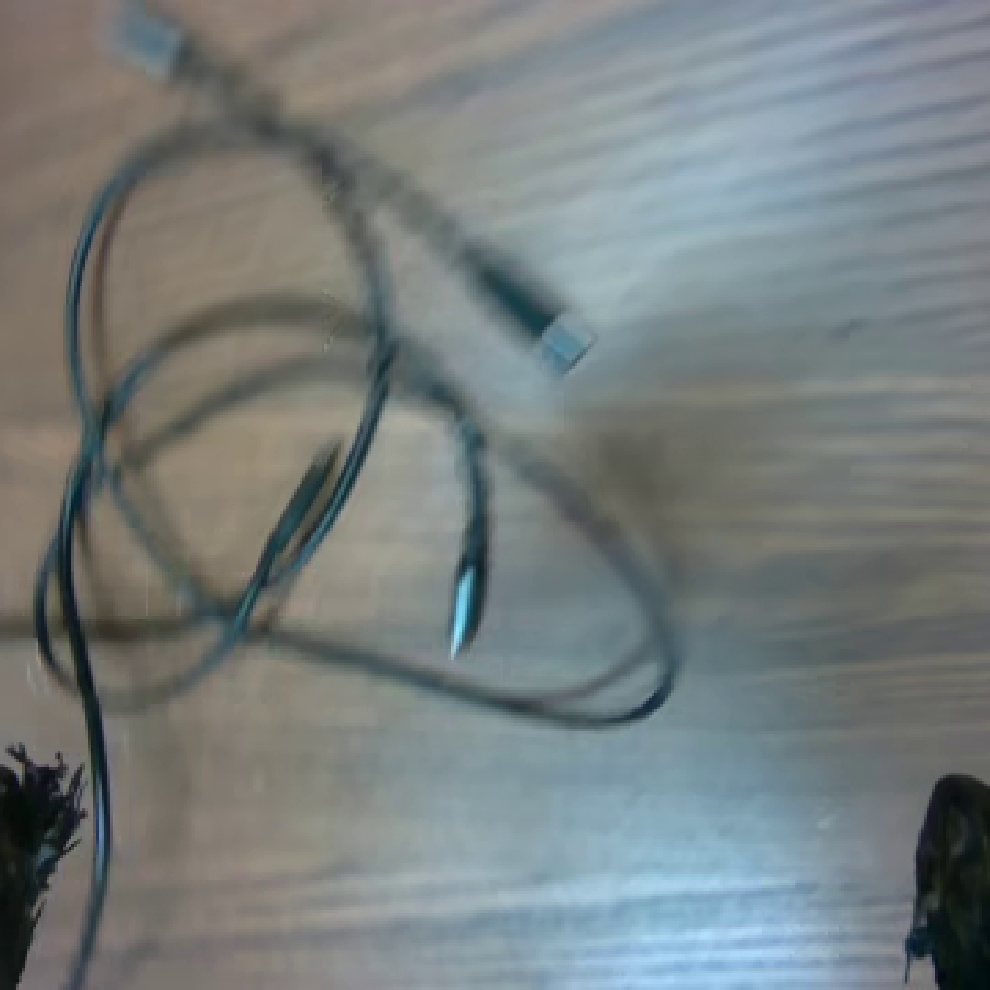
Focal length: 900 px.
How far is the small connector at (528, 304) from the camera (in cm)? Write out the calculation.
Physical size ≈ 4.6 cm
Opposite edges: (476, 249), (578, 357)
Size in the image = sqrt((578 - 476)^2 + (357 - 249)^2) = 149 px
Distance from the camera = focal length * physical size / size in the image = 900 * 4.6 / 149 = 27.8 cm
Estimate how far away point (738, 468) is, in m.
0.273
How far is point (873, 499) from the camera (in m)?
0.266
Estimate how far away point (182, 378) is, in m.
0.306
